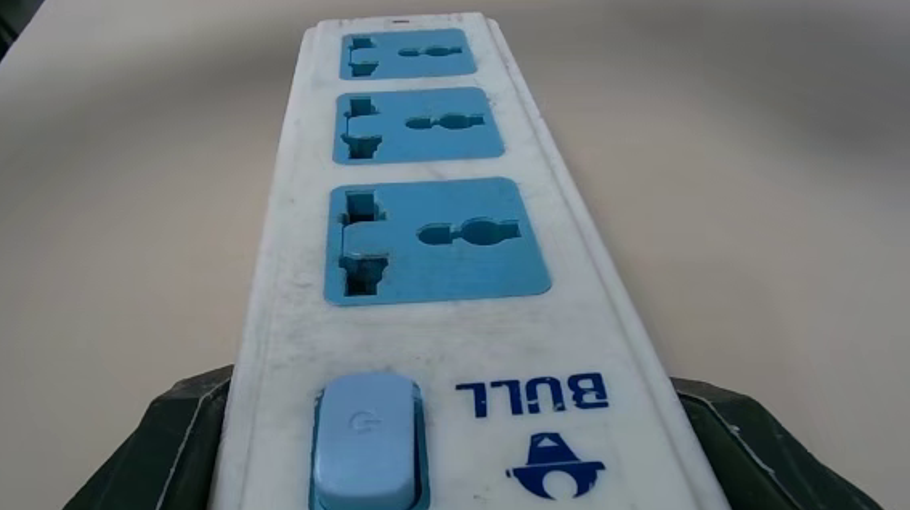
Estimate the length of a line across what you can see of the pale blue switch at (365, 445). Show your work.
Real size: about 1.0 cm
Edges: (315, 445), (414, 445)
Size in the image = 414 - 315 = 99 px
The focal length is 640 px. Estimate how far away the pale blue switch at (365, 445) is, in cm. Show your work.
Distance = focal length * real size / size in the image = 640 * 1.0 / 99 = 6.5 cm
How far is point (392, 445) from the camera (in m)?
0.07
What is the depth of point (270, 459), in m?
0.07
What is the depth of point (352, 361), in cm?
7.8
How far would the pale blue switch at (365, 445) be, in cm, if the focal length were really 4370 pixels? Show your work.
Distance = focal length * real size / size in the image = 4370 * 1.0 / 99 = 44.1 cm
